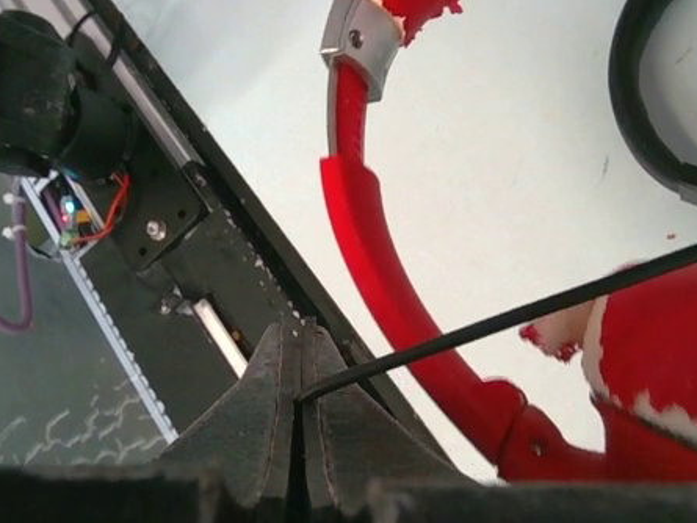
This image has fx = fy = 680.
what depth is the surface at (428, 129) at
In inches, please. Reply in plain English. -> The camera sees the surface at (428, 129) at a depth of 16.4 in.
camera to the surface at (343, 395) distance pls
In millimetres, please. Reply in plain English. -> The depth of the surface at (343, 395) is 102 mm.
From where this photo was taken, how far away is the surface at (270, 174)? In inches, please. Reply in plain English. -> The z-distance from the camera to the surface at (270, 174) is 17.8 in.
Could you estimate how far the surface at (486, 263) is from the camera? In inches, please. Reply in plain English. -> The surface at (486, 263) is at a depth of 15.5 in.
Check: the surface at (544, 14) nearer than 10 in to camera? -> No.
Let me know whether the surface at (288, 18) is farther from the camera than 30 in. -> No.
